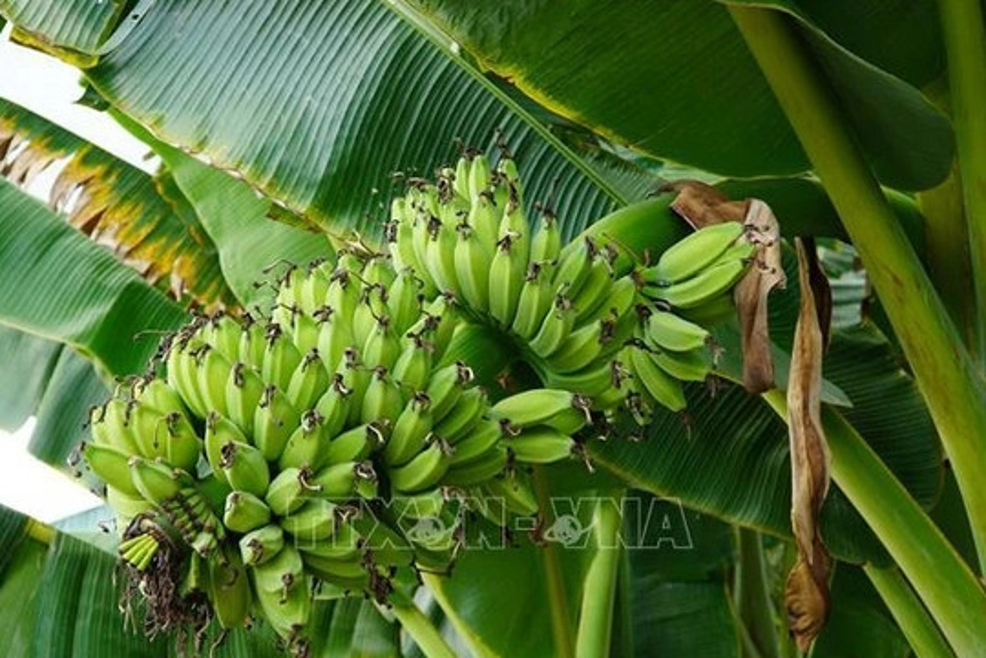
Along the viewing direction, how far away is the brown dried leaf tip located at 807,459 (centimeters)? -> 203.8 centimeters
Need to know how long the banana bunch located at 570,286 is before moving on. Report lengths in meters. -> 0.344 meters
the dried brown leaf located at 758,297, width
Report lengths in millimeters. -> 54 millimeters
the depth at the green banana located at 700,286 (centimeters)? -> 199.6 centimeters
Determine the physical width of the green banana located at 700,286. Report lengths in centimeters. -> 2.9 centimeters
